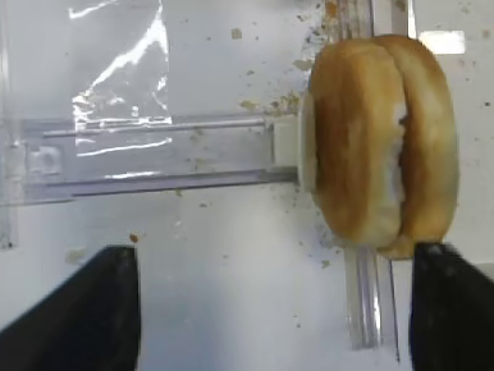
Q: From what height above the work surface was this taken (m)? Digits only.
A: 0.306
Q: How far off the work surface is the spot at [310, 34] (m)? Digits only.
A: 0.000
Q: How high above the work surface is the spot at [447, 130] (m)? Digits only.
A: 0.093
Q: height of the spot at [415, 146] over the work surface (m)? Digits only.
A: 0.088
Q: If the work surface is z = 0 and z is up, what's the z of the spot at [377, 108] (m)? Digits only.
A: 0.088
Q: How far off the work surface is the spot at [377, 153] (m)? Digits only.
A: 0.088
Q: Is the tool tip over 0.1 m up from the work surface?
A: yes
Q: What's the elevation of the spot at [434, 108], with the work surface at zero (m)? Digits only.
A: 0.092
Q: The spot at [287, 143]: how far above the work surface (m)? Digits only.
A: 0.048
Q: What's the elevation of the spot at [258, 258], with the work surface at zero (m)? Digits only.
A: 0.000
